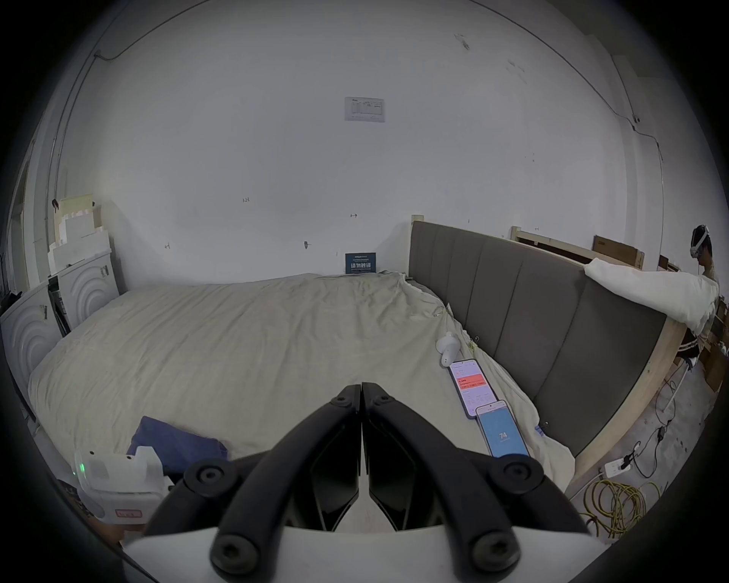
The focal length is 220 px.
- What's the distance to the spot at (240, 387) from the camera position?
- About 41.5 centimetres.
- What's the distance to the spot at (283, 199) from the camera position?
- About 104.8 centimetres.
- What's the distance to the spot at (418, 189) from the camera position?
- About 112.8 centimetres.
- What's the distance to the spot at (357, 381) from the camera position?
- About 45.7 centimetres.
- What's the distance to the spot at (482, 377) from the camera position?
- About 43.2 centimetres.
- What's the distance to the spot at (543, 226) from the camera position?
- About 131.7 centimetres.
